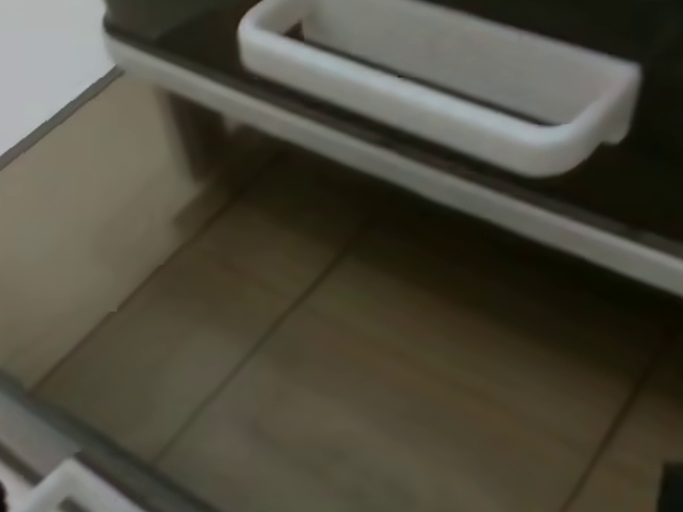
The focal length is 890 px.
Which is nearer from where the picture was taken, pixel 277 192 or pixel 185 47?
pixel 185 47

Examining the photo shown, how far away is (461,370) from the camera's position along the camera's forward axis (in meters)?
0.337

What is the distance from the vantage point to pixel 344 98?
26.6cm

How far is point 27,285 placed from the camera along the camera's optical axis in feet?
1.185

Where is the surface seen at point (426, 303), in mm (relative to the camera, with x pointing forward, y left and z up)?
(362, -34, -19)

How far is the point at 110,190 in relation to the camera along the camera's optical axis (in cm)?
38.3

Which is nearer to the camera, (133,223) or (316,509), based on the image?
(316,509)

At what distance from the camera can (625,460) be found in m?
0.306

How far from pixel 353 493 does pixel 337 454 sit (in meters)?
0.017

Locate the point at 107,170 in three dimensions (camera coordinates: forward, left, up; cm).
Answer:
(37.8, 9.9, 3.6)

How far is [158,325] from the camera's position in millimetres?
371

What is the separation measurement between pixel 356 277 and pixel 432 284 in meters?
0.033

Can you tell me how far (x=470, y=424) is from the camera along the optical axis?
12.60 inches

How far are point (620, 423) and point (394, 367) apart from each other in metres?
0.083

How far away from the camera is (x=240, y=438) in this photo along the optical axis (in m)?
0.325

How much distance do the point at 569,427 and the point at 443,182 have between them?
0.104 meters

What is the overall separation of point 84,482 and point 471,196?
0.144 meters

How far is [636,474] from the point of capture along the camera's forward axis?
302 millimetres

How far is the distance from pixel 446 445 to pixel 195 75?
16.0 cm

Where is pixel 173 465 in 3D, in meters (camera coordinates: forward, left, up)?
(0.318, 0.061, -0.076)

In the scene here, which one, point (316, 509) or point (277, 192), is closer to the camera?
point (316, 509)
